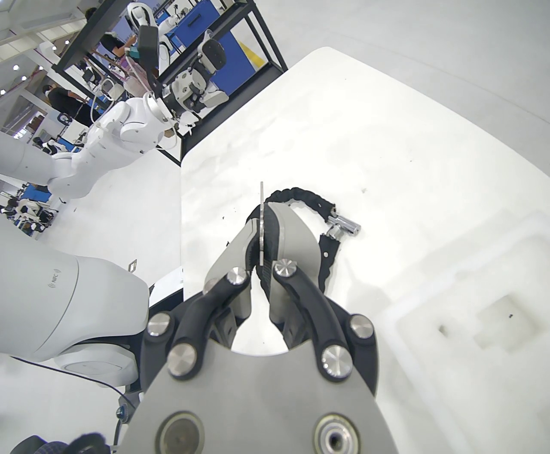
distance camera the foam tray located at column 472, row 309
No need to be exact. 7in
Estimate how far from the lens the spot at column 360, row 380 is. No need to be exact. 2in
Estimate how far from the lens the spot at column 402, row 407 is. No need to be exact. 7in
